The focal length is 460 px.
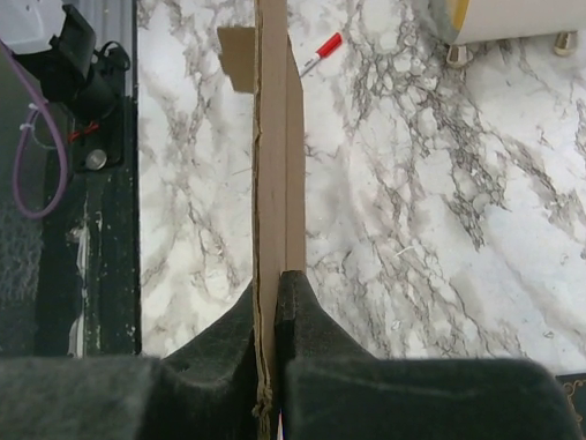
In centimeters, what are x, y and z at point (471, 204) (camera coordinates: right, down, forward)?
(19.4, -1.6, 49.0)

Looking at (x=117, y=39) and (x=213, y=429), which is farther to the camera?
(x=117, y=39)

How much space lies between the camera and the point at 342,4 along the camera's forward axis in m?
0.63

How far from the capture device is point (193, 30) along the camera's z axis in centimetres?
66.4

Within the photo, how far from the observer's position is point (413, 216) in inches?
19.57

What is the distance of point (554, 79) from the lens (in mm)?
527

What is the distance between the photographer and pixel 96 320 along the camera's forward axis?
20.55 inches

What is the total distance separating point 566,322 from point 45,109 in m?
0.64

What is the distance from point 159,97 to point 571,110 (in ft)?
1.70

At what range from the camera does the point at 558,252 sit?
0.45 meters

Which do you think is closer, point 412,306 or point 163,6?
point 412,306

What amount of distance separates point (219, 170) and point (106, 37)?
1.037ft

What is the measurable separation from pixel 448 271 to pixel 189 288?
28.3cm

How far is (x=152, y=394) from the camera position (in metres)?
0.03

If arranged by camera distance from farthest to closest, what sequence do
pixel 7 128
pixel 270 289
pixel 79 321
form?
pixel 7 128 > pixel 79 321 > pixel 270 289

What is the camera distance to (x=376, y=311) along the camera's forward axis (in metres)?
0.47

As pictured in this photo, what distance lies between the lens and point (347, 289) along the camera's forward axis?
481 millimetres

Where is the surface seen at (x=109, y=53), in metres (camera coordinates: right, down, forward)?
(-0.265, -0.239, 0.655)

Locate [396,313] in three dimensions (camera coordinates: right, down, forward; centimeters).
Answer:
(10.6, 9.6, 46.2)

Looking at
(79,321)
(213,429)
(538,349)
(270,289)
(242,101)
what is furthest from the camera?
(242,101)

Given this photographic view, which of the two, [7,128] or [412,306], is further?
[7,128]

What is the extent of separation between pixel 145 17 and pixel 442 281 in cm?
57.6

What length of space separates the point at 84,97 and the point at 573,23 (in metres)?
0.57
